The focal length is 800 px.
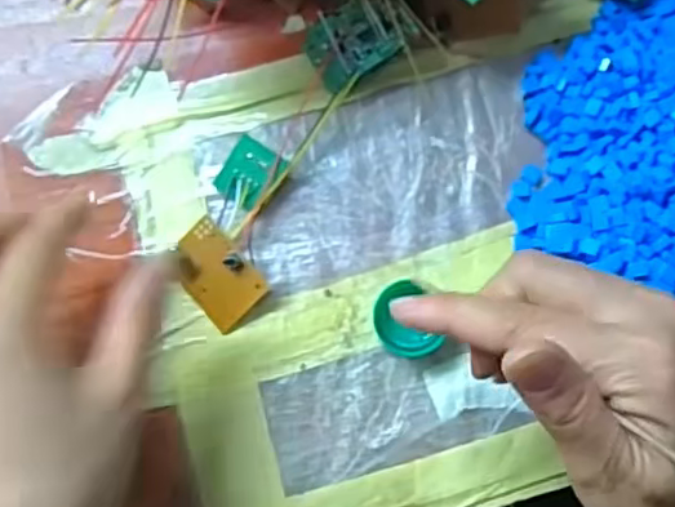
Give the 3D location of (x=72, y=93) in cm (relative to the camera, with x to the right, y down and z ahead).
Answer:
(-12.3, -7.5, 37.7)

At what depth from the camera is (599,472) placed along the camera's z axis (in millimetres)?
239

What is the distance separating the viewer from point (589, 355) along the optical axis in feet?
0.778

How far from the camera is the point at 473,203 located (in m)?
0.357

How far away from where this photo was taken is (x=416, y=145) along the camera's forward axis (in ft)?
1.196

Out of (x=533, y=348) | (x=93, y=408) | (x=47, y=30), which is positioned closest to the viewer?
(x=533, y=348)

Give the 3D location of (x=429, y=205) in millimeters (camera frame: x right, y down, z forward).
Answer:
(41, -22, 358)

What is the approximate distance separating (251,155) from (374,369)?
0.109 meters

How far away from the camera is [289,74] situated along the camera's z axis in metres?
0.375

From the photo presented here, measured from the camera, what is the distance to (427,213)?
1.172ft

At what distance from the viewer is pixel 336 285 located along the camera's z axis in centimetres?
35.3

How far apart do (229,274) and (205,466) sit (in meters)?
0.081

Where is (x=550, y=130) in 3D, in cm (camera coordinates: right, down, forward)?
(9.8, -5.6, 35.8)

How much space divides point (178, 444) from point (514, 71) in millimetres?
226

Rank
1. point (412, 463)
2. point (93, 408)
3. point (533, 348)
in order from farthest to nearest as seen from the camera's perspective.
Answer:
point (412, 463) > point (93, 408) > point (533, 348)

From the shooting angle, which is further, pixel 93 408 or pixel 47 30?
pixel 47 30

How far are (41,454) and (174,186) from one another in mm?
144

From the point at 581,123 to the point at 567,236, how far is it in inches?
2.07

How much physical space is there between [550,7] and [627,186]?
9.9cm

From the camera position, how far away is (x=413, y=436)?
340 millimetres

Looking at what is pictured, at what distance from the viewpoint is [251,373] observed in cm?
34.7

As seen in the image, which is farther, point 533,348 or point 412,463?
point 412,463

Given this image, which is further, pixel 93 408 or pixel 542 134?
pixel 542 134
